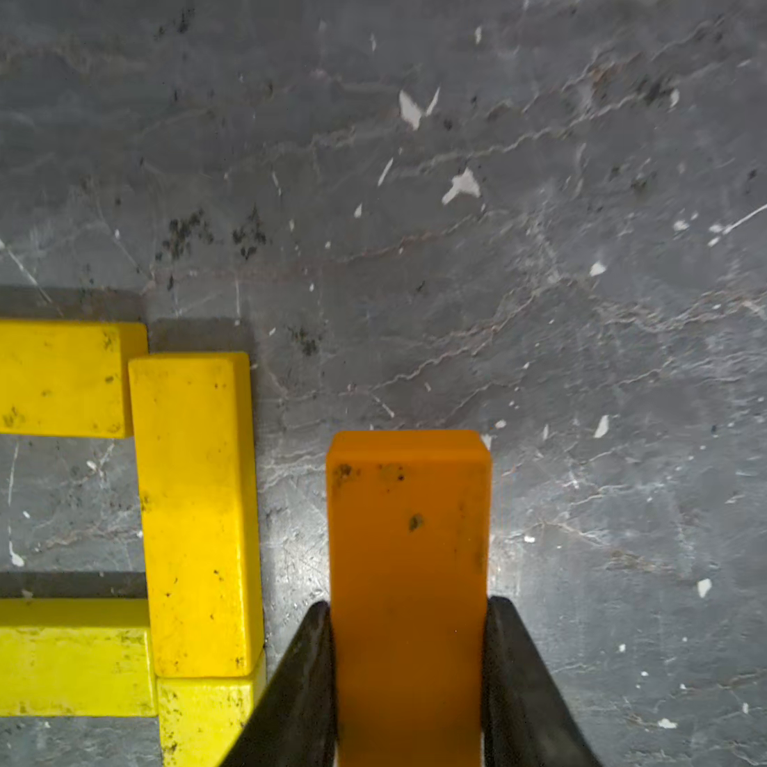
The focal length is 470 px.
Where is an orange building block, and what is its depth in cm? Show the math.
Position in the image: (408, 544)
Endpoints: (331, 619), (486, 619)
Span in the image = 486 - 331 = 155 px
True span ≈ 2.7 cm
Distance from the camera = focal length × true span / span in the image = 470 × 2.7 / 155 = 8.2 cm
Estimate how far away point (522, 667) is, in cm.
7.3
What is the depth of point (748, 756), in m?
0.159
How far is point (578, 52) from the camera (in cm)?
13.0
